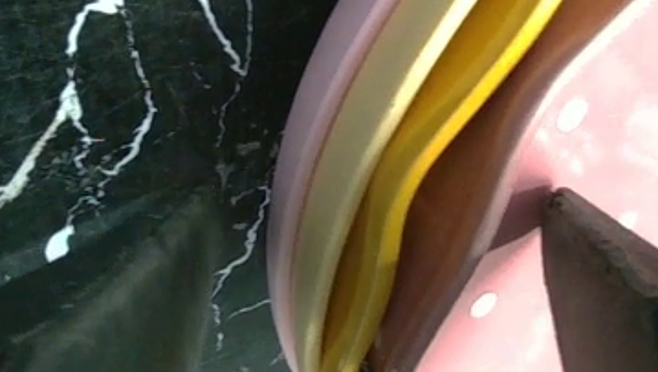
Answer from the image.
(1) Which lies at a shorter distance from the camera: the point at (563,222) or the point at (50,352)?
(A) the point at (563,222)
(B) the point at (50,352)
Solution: (B)
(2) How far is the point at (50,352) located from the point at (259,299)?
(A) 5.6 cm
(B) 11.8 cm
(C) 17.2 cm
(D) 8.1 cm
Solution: (B)
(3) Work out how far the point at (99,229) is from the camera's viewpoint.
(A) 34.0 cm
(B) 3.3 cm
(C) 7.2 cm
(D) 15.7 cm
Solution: (D)
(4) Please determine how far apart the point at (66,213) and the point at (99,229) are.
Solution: 0.9 cm
